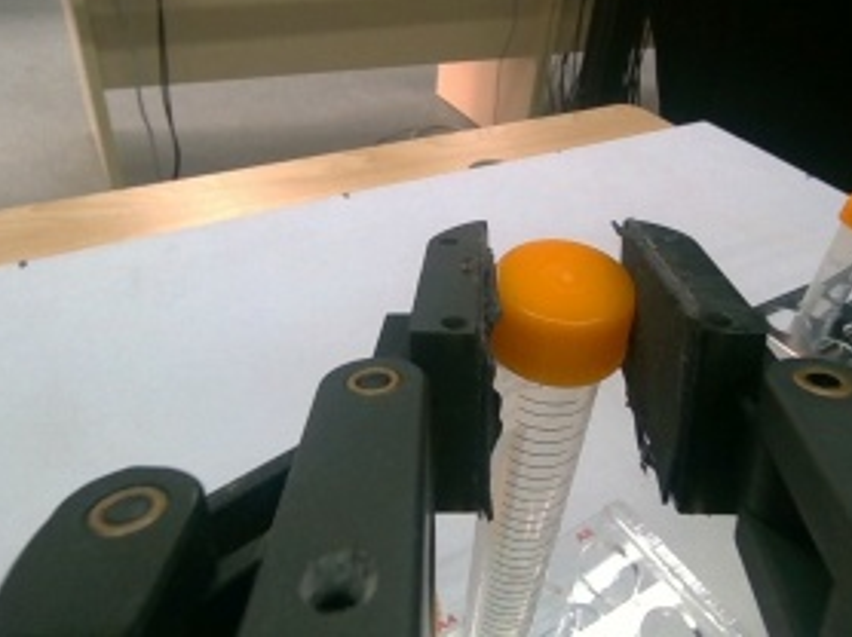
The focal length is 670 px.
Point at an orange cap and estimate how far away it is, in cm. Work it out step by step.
Position in the image: (565, 289)
Endpoints: (503, 308), (629, 318)
Span in pixels = sqrt((629 - 503)**2 + (318 - 308)**2) = 126 px
True span ~ 1.7 cm
Depth = focal length * true span / span in pixels = 670 * 1.7 / 126 = 9.0 cm
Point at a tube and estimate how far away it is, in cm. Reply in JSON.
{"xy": [562, 329], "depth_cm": 8.8}
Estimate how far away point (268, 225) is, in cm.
43.3
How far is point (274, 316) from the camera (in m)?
0.360
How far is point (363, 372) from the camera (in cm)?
7.3
